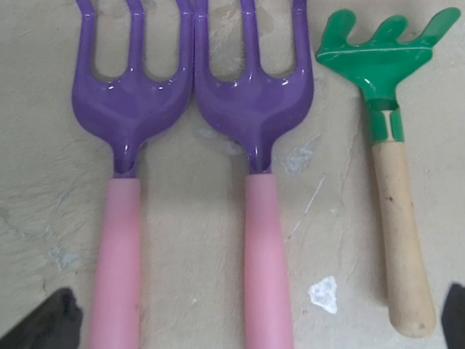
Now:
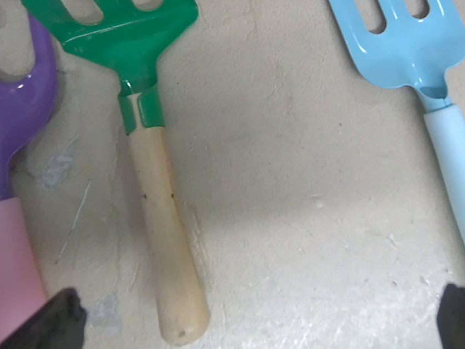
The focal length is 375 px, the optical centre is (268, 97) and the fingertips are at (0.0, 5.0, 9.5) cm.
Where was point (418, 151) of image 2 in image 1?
out of view
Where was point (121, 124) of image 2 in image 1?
[358, 133]
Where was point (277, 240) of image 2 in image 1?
out of view
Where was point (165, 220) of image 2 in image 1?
[408, 223]
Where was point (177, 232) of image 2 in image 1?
[414, 237]
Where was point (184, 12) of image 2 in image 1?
[425, 50]
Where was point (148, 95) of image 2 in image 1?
[395, 113]
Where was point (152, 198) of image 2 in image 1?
[398, 202]
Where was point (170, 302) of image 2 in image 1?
[411, 296]
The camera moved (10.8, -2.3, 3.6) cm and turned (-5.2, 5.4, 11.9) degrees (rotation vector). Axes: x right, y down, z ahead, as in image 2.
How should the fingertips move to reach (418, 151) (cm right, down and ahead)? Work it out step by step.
Match in image 1: out of view, so can't triangulate
Depth by eye ≈ 20.0 cm
Right of the camera ≈ 8.0 cm
Down from the camera ≈ 2.7 cm
From the fingertips = (right, down, depth) - fingertips = (8.0, 2.7, 20.0) - (0.0, 5.0, 9.5) = (8.0, -2.3, 10.5) cm
Is that point where the fingertips would close? no
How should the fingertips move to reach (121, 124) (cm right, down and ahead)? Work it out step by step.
Match in image 1: (358, 133)
Lens distortion: small
Corrected for the turn = (358, 133) rotated by (5.2, -5.4, -11.9) degrees = (323, 83)
Disparity in x = 323 - 121 = 202 px
Pixels from centre = 323 - 268 = 55 px
Depth = (focal length * move right - pixels from centre * move ahead) / disparity = (375 * 10.8 - 55 * 3.6) / 202 = (4050 - 198) / 202 = 3852 / 202 = 19.1 cm
Right of the camera = (x - centre x) * depth / focal length = (121 - 268) * 19.1 / 375 = -7.5 cm
Down from the camera = (y - centre y) * depth / focal length = (124 - 97) * 19.1 / 375 = 1.4 cm
From the fingertips = (right, down, depth) - fingertips = (-7.5, 1.4, 19.1) - (0.0, 5.0, 9.5) = (-7.5, -3.6, 9.6) cm
Is that point where the fingertips would close? no
